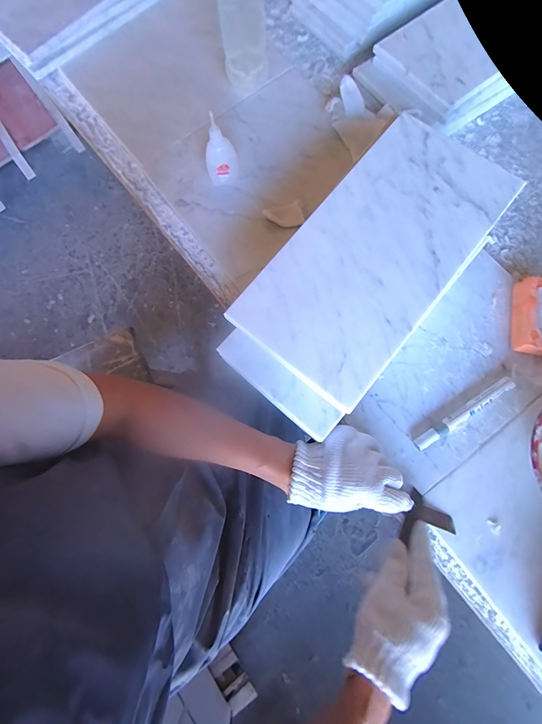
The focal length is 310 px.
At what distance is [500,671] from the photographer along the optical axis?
3.354 feet

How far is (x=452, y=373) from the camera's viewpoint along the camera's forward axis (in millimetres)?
401

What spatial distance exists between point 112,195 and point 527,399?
5.425ft

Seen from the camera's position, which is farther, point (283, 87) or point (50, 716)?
point (283, 87)

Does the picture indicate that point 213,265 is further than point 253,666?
No

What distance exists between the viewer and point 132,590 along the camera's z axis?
0.201 meters

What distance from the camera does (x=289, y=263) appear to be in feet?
1.020

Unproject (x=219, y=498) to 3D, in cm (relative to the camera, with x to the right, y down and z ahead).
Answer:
(-7.1, 18.6, 42.5)

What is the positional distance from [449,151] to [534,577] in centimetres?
48.0

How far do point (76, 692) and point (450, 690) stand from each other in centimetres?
149.5

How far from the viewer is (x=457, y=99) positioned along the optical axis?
0.430 m

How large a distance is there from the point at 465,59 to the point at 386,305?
1.450ft

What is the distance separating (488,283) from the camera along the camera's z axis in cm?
42.6

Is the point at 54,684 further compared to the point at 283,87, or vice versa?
the point at 283,87

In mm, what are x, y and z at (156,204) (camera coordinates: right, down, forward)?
(-179, -245, 485)

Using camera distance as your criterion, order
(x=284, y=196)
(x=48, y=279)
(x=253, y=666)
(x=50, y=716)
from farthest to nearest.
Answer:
1. (x=48, y=279)
2. (x=253, y=666)
3. (x=284, y=196)
4. (x=50, y=716)

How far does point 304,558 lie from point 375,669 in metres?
0.955

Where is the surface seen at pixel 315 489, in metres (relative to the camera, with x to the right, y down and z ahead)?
(0.046, 0.134, 0.328)

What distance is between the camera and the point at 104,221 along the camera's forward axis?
4.550 feet

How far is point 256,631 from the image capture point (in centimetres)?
101.6

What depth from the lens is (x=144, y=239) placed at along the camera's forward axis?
1.387 meters

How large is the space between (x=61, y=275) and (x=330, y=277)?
1.447 metres

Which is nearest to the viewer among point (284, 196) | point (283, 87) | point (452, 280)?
point (452, 280)
